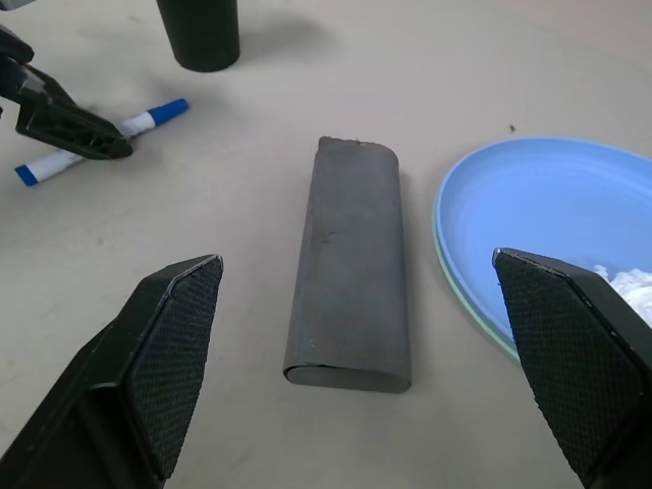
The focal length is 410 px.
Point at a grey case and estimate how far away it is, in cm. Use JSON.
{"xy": [350, 275], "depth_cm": 21.9}
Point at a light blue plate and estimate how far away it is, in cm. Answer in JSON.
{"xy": [530, 214], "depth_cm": 26.1}
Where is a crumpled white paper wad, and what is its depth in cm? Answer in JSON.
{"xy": [628, 287], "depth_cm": 21.2}
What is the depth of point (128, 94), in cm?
35.2
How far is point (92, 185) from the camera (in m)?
0.284
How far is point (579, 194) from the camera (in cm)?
27.6
